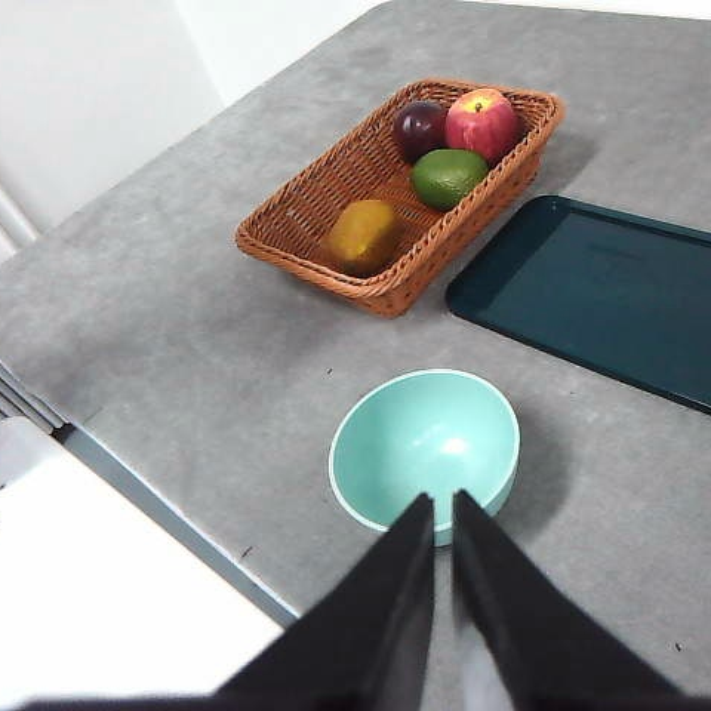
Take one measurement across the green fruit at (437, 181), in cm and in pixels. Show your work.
Actual span ≈ 6.2 cm
Endpoints: (420, 198), (469, 152)
Apparent span = √((469 - 420)² + (198 - 152)²) = 67 px
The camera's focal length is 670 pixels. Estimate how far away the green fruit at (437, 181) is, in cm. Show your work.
Depth = focal length · actual span / apparent span = 670 · 6.2 / 67 = 62.0 cm
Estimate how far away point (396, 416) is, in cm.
44.7
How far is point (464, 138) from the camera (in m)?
0.617
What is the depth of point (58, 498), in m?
0.522
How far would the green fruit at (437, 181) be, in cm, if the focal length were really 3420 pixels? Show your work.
Depth = focal length · actual span / apparent span = 3420 · 6.2 / 67 = 316.5 cm
